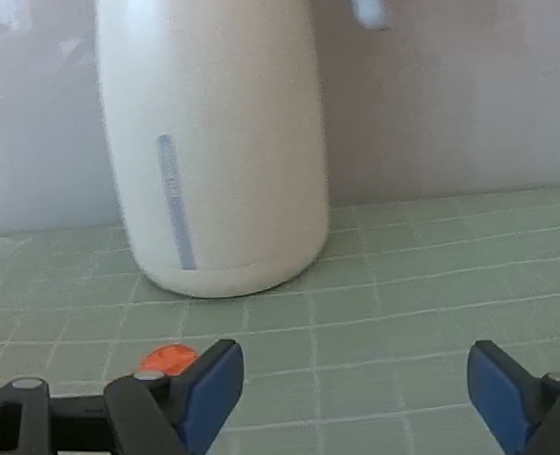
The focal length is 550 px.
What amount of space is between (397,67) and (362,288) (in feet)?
0.549

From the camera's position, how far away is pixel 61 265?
37.5cm

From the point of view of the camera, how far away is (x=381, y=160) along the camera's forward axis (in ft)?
1.351

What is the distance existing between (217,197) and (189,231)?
0.082 feet

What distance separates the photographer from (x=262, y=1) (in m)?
0.260

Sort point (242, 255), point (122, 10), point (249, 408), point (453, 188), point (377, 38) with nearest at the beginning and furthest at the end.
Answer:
point (249, 408) < point (122, 10) < point (242, 255) < point (377, 38) < point (453, 188)

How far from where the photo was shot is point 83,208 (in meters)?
0.442

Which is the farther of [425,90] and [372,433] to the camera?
[425,90]

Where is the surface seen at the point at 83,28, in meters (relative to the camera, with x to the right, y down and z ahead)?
(-0.149, -0.144, 0.380)

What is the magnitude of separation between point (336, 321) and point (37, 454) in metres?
0.231

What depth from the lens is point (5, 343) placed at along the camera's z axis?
0.301 metres

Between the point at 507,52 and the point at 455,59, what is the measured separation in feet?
0.134

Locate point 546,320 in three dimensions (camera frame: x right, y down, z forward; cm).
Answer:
(13.7, 4.9, 26.6)

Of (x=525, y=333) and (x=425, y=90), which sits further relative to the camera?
(x=425, y=90)

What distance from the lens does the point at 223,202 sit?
289 mm

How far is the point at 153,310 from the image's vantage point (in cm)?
31.8

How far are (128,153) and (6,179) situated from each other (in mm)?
207

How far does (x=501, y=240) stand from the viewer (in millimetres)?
340

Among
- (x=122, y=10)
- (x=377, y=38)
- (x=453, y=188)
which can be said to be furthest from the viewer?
(x=453, y=188)

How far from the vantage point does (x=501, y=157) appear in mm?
407

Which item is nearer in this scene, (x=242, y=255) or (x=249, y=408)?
(x=249, y=408)

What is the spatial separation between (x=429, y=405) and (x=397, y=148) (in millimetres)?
226

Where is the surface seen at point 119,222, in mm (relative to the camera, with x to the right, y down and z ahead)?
(-126, -4, 427)
